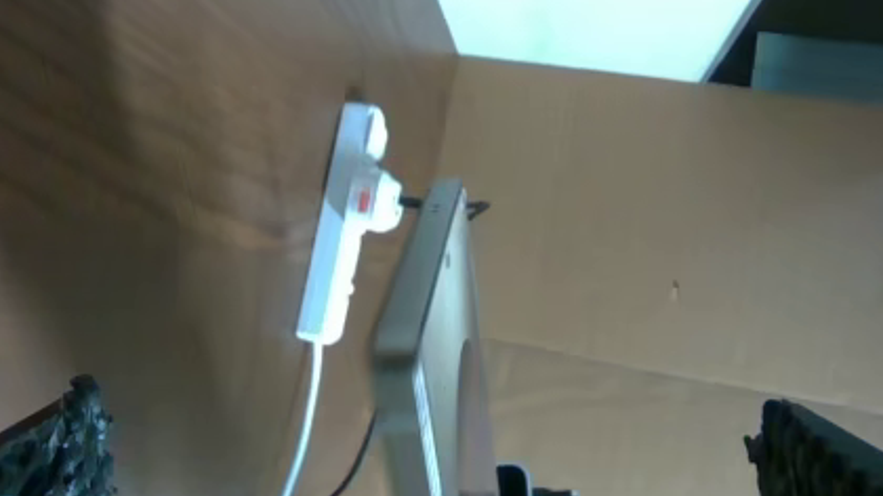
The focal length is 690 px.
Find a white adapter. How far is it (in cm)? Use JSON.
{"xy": [358, 207], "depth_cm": 57.7}
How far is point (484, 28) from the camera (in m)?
0.954
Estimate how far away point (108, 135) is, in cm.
30.8
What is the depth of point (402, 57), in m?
0.768
